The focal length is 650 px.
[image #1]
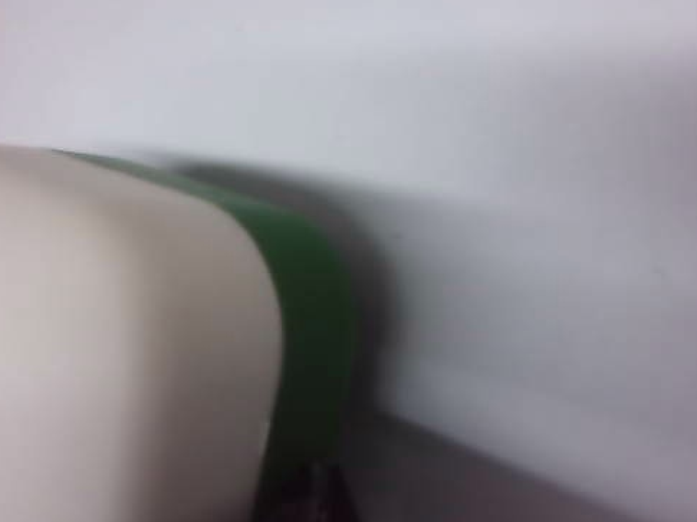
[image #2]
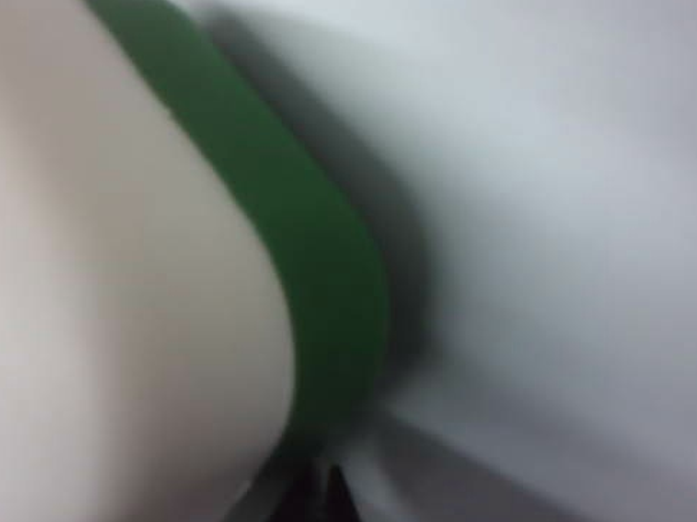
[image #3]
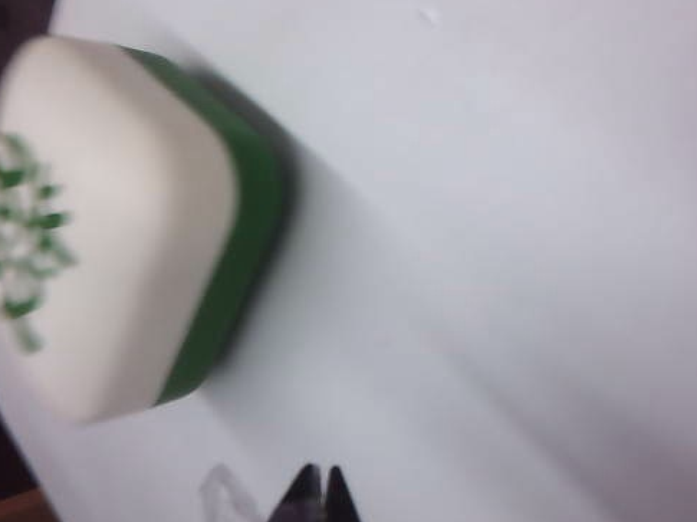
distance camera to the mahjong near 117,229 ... 0.17 m
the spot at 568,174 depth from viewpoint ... 0.15 m
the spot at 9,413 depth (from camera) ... 0.34 m
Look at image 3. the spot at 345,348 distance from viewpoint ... 0.20 m
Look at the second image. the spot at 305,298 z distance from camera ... 0.09 m
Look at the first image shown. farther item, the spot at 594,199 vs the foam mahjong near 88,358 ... the spot at 594,199
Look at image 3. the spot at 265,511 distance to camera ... 0.23 m
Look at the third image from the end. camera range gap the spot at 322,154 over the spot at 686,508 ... 0.04 m
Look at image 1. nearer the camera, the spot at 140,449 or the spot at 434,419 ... the spot at 140,449
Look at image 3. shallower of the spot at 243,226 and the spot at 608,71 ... the spot at 608,71
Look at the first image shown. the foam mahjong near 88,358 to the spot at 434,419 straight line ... 0.07 m
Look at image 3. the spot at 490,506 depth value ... 0.17 m
